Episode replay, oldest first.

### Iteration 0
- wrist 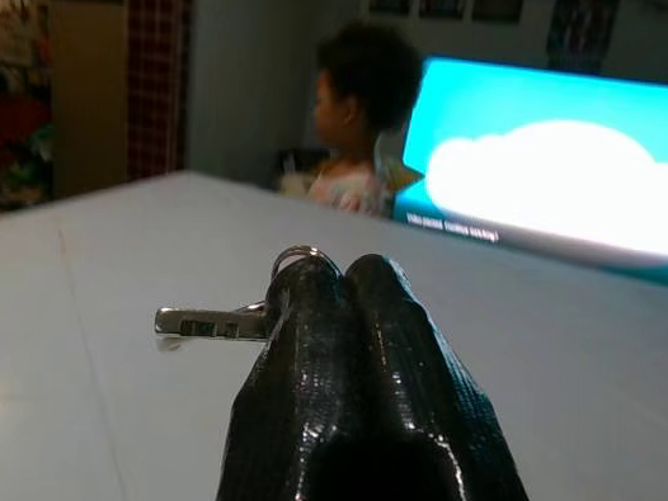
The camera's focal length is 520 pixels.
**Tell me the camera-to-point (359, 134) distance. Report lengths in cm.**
102.9

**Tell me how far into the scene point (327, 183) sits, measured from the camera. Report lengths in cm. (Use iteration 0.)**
108.2


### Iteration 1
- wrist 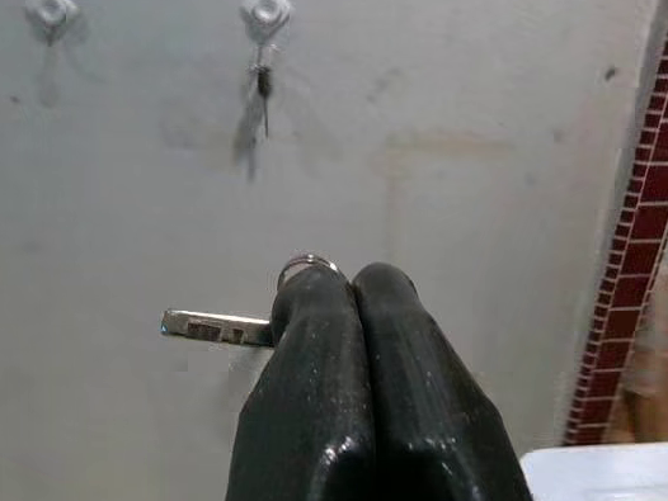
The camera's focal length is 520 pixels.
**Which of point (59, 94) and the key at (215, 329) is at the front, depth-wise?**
key at (215, 329)

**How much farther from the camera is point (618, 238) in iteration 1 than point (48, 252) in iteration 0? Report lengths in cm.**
18.1

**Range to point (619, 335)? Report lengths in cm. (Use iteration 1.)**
72.6


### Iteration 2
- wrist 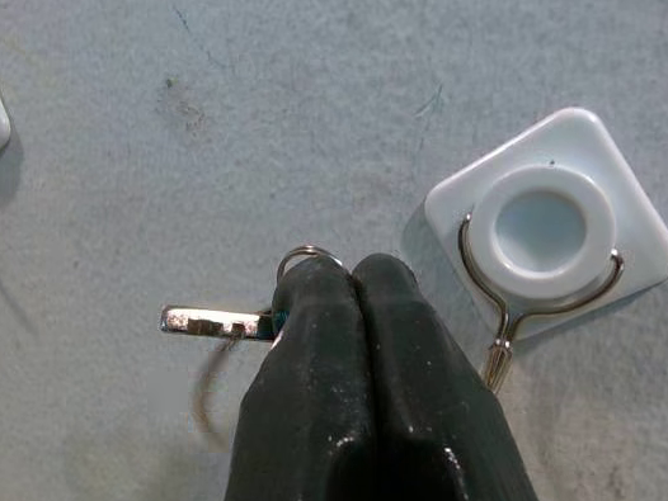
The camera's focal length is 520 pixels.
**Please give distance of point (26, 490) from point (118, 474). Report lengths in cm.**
5.9

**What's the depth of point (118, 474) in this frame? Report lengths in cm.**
18.3

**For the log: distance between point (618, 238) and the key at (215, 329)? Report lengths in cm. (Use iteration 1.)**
68.7


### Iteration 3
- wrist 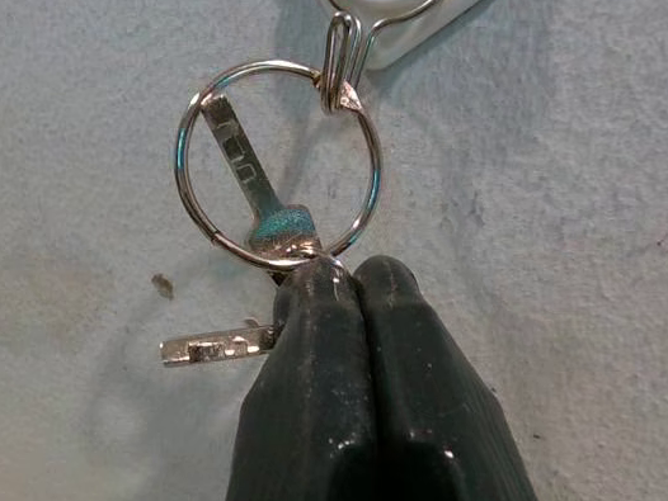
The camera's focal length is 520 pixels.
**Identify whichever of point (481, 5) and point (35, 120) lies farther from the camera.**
point (35, 120)

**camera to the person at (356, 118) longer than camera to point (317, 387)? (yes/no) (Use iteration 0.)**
Yes.

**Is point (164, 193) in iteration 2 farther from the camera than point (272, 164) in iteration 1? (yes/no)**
No.

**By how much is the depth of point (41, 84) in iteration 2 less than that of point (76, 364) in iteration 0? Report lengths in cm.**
14.0

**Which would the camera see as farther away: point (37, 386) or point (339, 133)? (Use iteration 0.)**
point (339, 133)

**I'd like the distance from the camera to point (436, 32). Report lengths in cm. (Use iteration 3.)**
10.8

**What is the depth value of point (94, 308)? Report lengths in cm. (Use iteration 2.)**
18.1

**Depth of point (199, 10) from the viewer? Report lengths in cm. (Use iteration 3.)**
12.7

